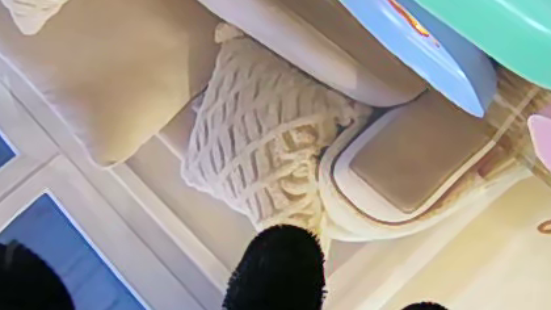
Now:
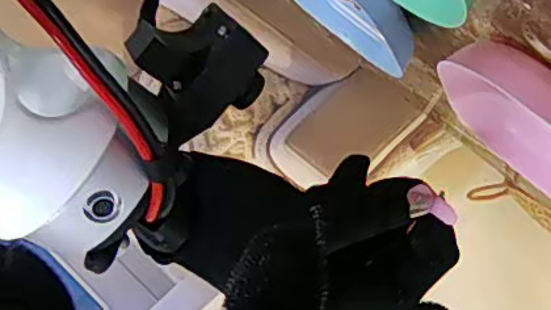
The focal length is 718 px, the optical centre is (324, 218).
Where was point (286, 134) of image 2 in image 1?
[351, 158]
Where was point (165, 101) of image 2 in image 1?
moved
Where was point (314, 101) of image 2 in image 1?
[379, 124]
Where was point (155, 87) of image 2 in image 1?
moved
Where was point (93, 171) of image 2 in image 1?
moved
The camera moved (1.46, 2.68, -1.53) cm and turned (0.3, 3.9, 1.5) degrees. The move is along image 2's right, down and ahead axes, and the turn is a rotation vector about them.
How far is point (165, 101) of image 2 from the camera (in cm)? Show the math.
Same point in image 1: it moved, so can't triangulate
Depth by eye ≈ 27.2 cm
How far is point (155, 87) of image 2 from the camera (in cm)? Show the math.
Same point in image 1: it moved, so can't triangulate
Depth by eye ≈ 28.1 cm
